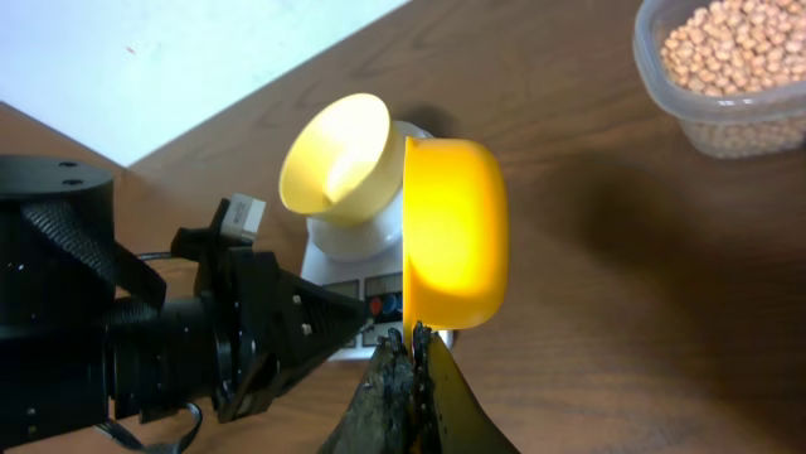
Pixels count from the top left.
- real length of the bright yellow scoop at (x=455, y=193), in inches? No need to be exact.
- Approx. 2 inches
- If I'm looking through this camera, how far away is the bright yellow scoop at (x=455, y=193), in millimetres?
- Approx. 112 millimetres
